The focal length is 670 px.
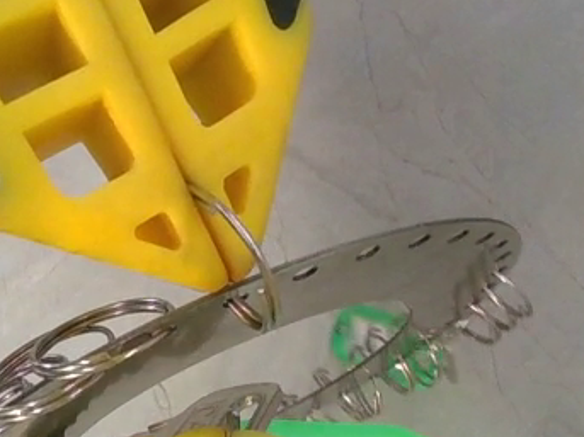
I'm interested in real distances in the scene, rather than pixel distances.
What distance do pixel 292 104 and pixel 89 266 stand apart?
194 mm

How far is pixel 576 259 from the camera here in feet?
0.873

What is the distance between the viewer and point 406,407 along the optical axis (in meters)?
0.241

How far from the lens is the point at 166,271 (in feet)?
0.279

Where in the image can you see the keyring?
[395, 274]

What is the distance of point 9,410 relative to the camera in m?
0.108

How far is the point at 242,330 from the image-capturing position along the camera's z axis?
104 millimetres

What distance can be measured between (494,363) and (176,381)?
0.115 metres

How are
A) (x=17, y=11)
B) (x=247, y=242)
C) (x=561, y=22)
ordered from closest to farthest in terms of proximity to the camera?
(x=17, y=11)
(x=247, y=242)
(x=561, y=22)

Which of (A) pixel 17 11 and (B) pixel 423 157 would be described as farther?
(B) pixel 423 157

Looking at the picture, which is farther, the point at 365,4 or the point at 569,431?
the point at 365,4

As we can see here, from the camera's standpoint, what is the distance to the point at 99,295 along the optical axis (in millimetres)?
256

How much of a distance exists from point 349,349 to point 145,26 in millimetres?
191

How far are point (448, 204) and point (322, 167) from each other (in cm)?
5.2

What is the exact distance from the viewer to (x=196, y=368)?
245 mm

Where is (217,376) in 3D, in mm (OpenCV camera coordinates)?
(-28, 58, 244)

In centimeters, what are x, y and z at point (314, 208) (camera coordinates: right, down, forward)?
(0.8, -0.4, 27.4)

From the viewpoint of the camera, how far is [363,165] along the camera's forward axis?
0.283 m
